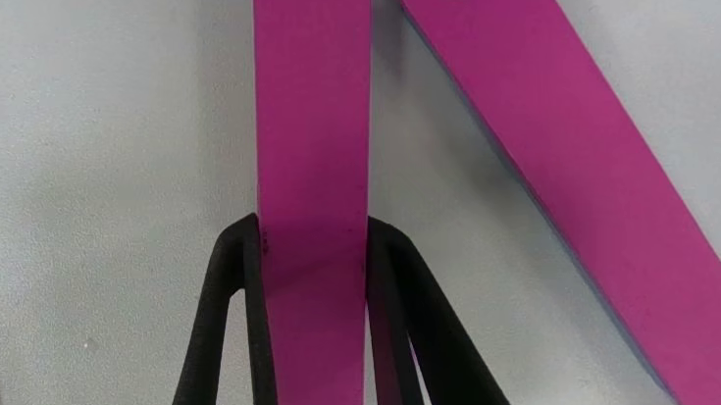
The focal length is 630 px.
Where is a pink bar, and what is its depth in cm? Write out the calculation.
Position in the image: (498, 33)
Endpoints: (560, 233), (661, 167)
Apparent size = √((661 - 560)² + (233 - 167)²) = 121 px
True size ≈ 2.0 cm
Depth = focal length × true size / apparent size = 630 × 2.0 / 121 = 10.4 cm
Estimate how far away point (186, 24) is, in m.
0.118
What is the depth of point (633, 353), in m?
0.131
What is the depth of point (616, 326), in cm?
13.0
